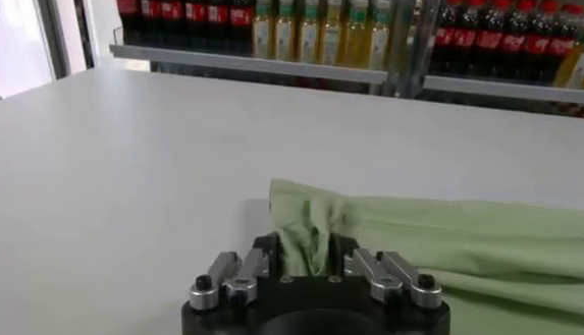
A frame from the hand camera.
Q: What's nearer the camera in this picture, point (135,21) or the shirt at (445,248)? Format: JSON
A: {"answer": "shirt at (445,248)"}
Q: Find the depth of point (1,302). Answer in m. Format: JSON
A: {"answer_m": 0.180}
Q: Tell me how far it is between point (55,276) and the shirt at (445,248). Answer in m. Format: JSON
A: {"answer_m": 0.264}
Q: What is the distance between the camera and point (55,276) in m? Format: JSON
A: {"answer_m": 0.199}
Q: Based on this photo, what's the distance between point (195,125) and point (1,302) in m? Format: JSON
A: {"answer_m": 0.257}
